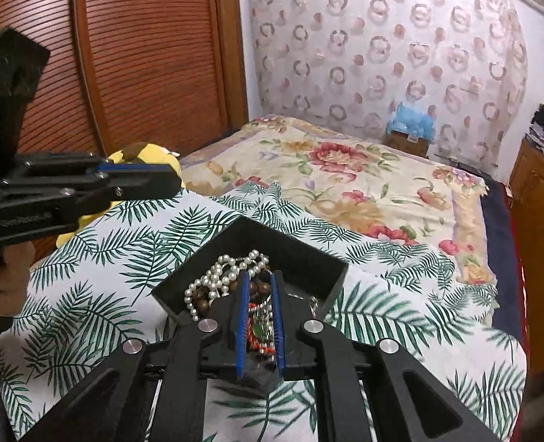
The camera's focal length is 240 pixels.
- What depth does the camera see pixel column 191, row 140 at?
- That's 1.128 m.
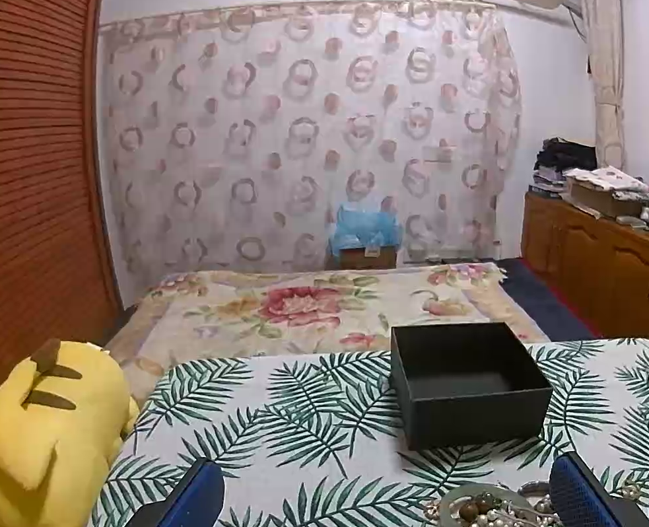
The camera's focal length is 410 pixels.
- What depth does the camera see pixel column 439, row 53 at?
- That's 1.986 m.
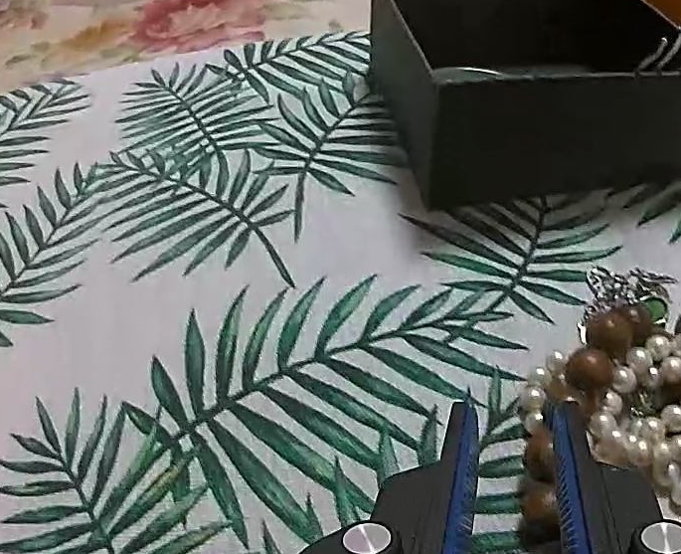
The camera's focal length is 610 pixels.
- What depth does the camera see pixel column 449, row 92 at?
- That's 0.192 m.
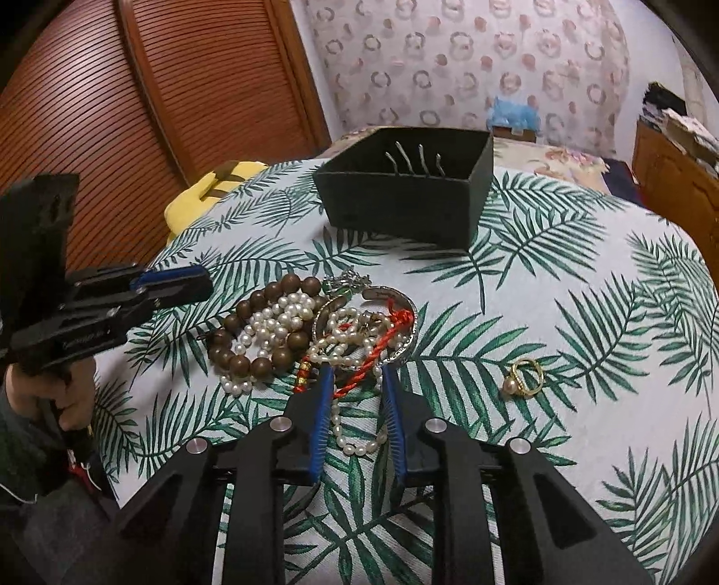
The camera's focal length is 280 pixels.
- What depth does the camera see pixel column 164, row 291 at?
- That's 0.140 m.
